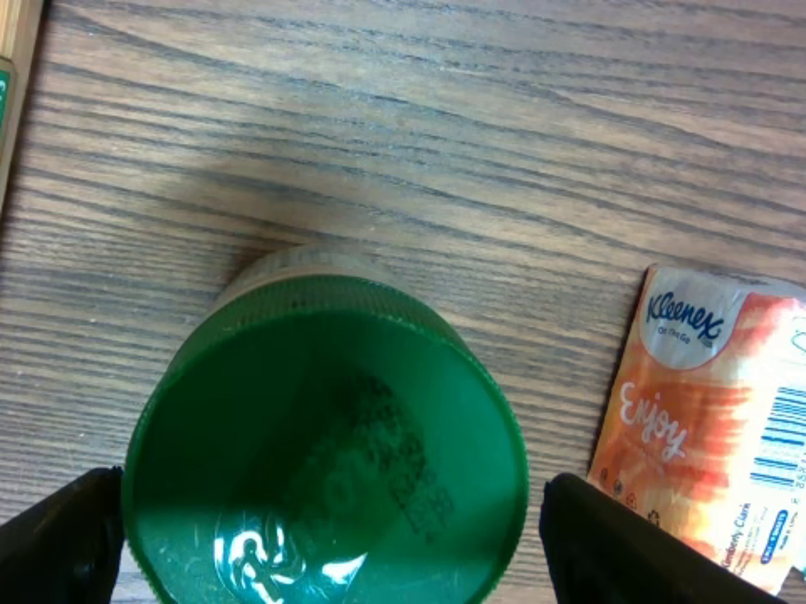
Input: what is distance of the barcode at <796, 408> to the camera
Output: 4.8 inches
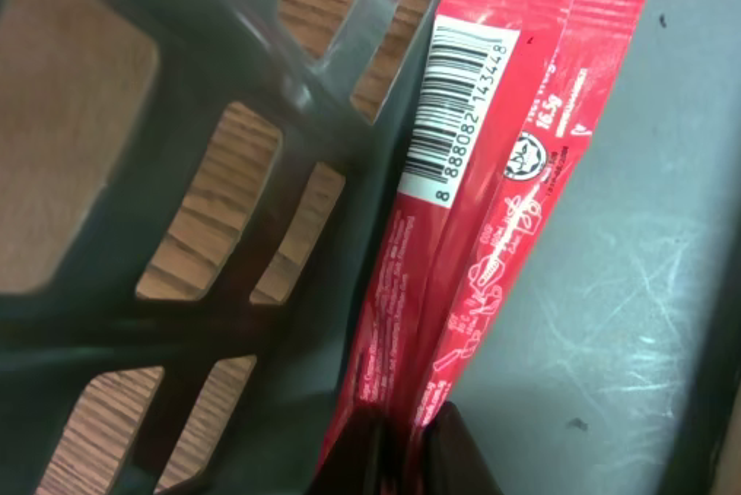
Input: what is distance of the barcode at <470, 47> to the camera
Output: 3.6 inches
